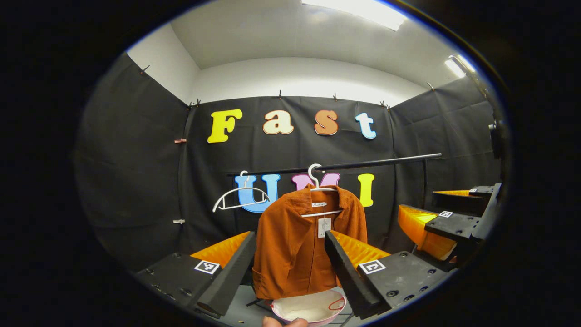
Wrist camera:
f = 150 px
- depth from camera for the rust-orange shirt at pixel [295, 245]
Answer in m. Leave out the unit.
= 0.42
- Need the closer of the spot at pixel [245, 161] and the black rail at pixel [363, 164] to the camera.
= black rail at pixel [363, 164]
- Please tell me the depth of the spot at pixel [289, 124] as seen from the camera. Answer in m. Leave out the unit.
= 1.11
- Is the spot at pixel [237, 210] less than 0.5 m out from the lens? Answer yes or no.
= No
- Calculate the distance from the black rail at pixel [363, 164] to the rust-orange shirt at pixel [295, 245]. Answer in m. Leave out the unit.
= 0.37
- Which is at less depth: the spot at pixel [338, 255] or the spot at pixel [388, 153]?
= spot at pixel [338, 255]
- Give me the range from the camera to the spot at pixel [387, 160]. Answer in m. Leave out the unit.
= 0.36
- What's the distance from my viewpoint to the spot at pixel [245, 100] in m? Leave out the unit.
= 1.12
